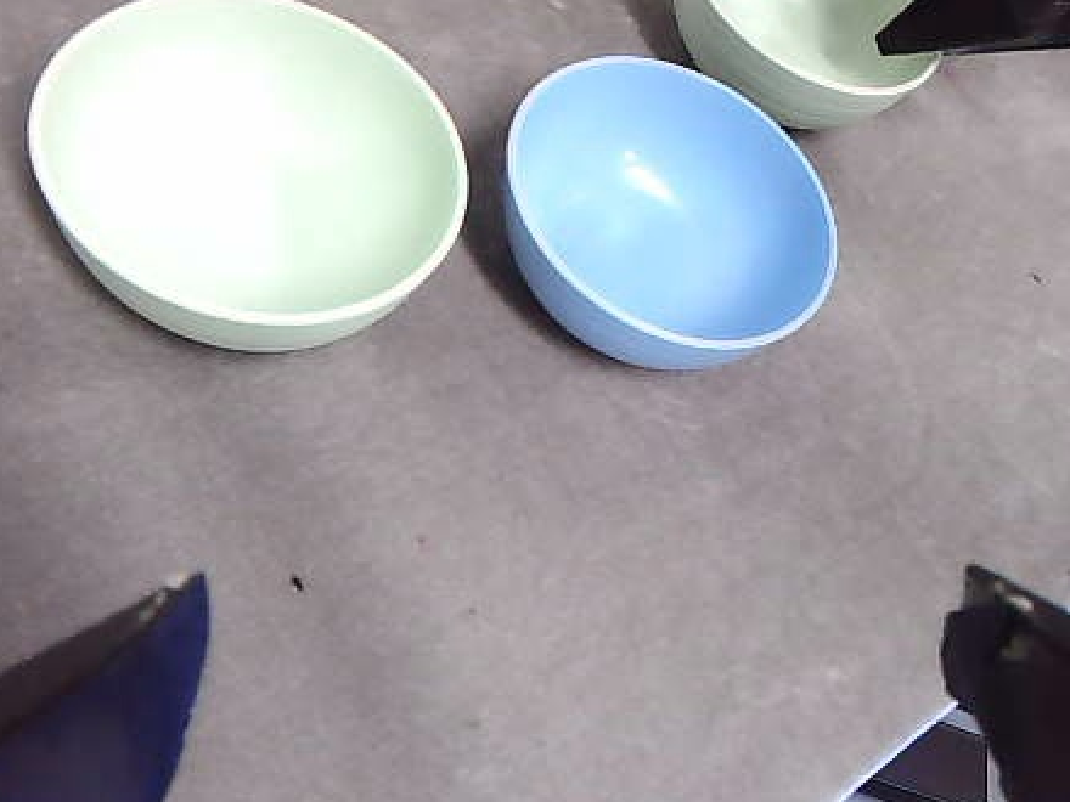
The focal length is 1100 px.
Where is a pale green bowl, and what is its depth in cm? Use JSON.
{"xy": [244, 164], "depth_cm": 41.4}
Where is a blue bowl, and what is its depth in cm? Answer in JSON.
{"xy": [672, 232], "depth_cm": 46.9}
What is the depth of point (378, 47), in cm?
40.7
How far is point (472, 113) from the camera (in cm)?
48.3
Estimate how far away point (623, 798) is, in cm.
9.6
